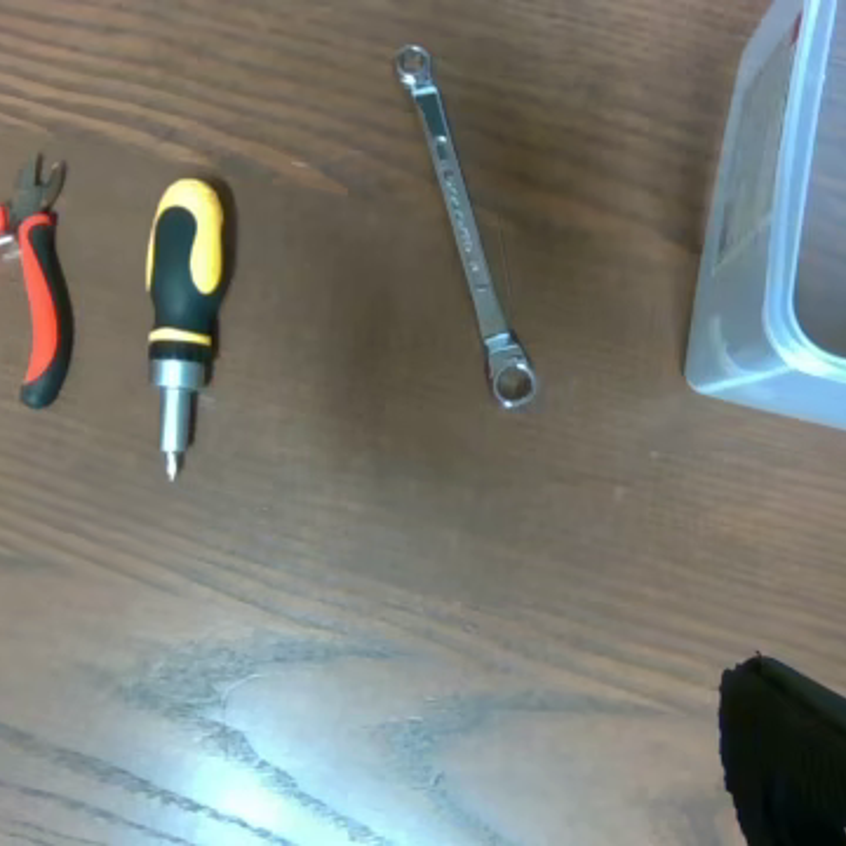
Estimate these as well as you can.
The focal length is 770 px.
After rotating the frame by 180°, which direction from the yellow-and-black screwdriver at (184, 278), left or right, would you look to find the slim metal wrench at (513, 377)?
Left.
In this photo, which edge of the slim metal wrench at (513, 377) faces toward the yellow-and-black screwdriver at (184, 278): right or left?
Left.
